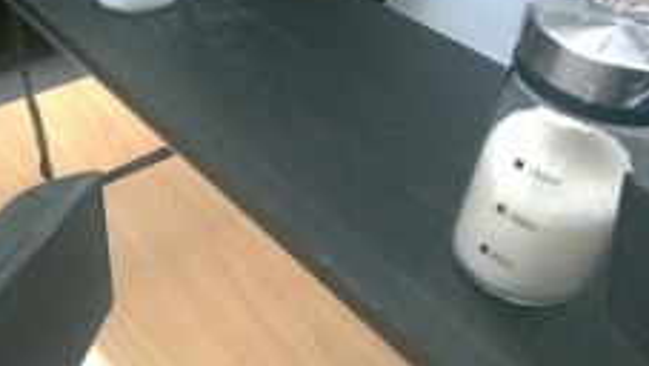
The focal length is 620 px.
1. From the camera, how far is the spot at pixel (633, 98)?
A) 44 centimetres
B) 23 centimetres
B)
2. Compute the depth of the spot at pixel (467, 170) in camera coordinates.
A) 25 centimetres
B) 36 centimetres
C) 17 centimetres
B)
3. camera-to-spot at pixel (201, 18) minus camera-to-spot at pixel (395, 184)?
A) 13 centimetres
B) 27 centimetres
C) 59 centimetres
A)
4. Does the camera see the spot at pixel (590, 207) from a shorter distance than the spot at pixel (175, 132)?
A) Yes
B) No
A)
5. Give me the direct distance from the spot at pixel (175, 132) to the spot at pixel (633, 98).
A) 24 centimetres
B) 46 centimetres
A)
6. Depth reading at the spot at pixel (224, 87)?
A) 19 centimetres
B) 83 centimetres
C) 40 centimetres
C)
